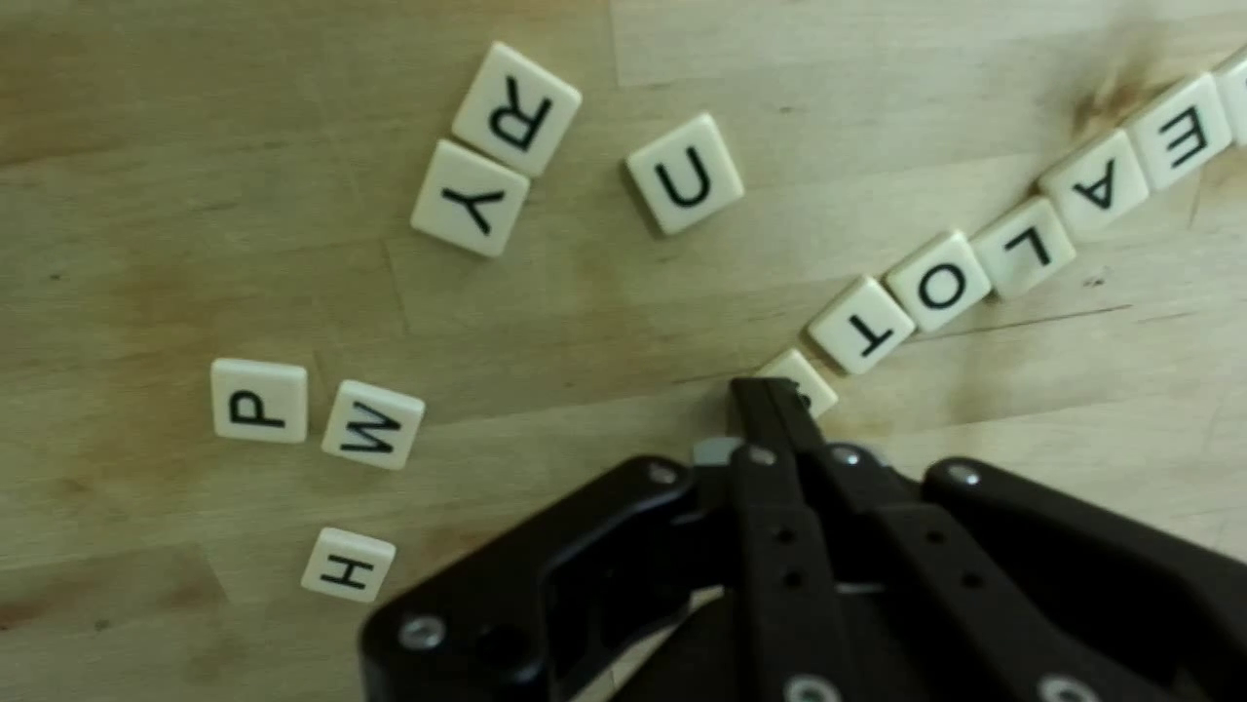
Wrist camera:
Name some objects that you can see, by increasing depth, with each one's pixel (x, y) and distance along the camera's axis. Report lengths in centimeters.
white letter tile: [515, 111], 13.3 cm
white letter tile: [466, 200], 14.0 cm
white letter tile: [688, 175], 14.4 cm
white letter tile: [1184, 128], 15.2 cm
white letter tile: [252, 400], 15.6 cm
white letter tile: [1098, 183], 15.6 cm
white letter tile: [366, 424], 16.2 cm
white letter tile: [1027, 246], 16.2 cm
white letter tile: [943, 279], 16.3 cm
white letter tile: [864, 324], 16.6 cm
white letter tile: [342, 564], 18.0 cm

